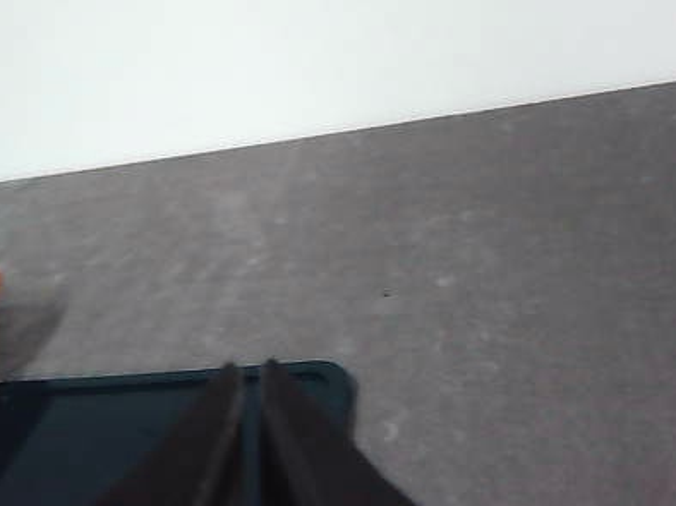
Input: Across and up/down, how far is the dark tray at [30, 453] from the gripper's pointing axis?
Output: Move 5.3in left and 9.6in down.
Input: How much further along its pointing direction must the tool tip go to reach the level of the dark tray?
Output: 11.2in along the approach axis.
